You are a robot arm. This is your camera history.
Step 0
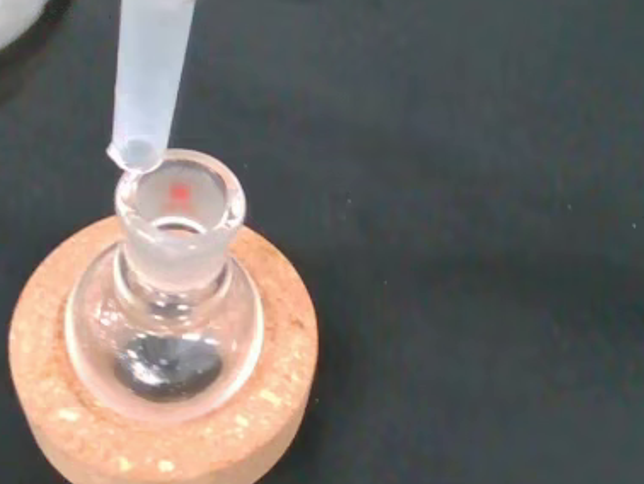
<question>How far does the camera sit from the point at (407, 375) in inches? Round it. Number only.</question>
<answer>12</answer>
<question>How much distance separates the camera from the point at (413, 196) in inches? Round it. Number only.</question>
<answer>13</answer>
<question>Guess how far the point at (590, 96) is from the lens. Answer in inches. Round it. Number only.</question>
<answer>14</answer>
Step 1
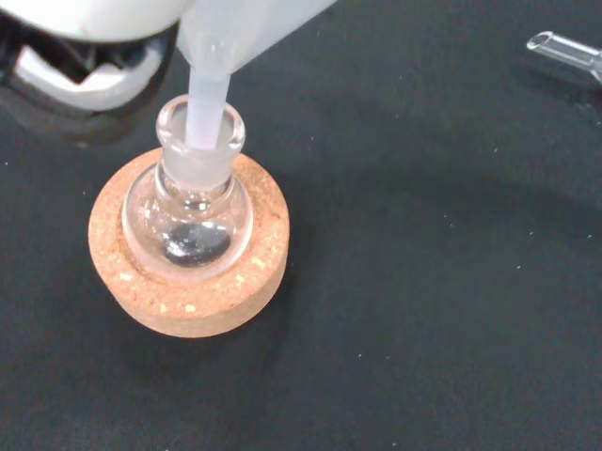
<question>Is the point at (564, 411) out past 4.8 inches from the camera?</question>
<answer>yes</answer>
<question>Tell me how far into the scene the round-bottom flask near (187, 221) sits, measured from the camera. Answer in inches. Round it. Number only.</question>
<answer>8</answer>
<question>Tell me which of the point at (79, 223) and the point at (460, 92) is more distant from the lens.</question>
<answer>point at (460, 92)</answer>
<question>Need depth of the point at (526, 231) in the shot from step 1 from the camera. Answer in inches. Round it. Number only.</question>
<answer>11</answer>
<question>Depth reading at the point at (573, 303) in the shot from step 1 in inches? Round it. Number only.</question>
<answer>10</answer>
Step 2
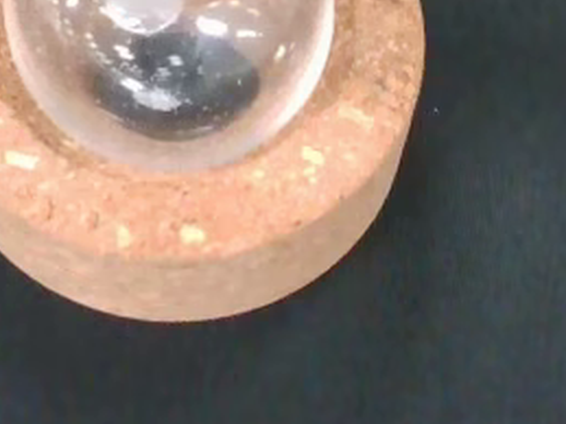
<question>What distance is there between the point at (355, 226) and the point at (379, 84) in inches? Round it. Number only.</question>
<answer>1</answer>
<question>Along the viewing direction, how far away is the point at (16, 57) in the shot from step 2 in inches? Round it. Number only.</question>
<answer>8</answer>
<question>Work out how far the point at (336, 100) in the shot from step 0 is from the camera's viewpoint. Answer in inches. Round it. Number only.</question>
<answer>14</answer>
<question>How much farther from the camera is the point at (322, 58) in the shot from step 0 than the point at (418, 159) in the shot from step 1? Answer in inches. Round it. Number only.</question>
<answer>3</answer>
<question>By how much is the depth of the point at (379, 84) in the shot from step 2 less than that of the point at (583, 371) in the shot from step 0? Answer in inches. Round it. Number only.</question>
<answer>4</answer>
